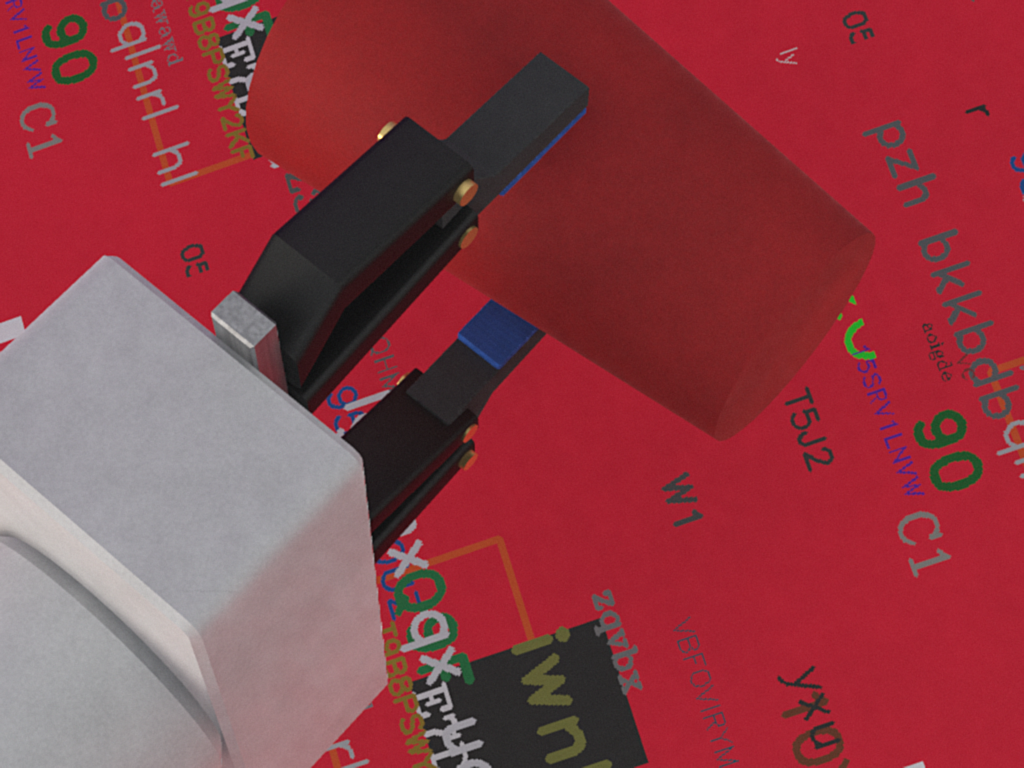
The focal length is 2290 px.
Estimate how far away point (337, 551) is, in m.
0.380
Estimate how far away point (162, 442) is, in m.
0.362
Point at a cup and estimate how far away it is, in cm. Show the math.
Position in the image: (608, 211)
Edges: (479, 291), (642, 30)
Apparent size = √((642 - 479)² + (291 - 30)²) = 308 px
Physical size ≈ 5.9 cm
Distance = focal length · physical size / apparent size = 2290 · 5.9 / 308 = 43.9 cm
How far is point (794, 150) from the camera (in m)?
0.565
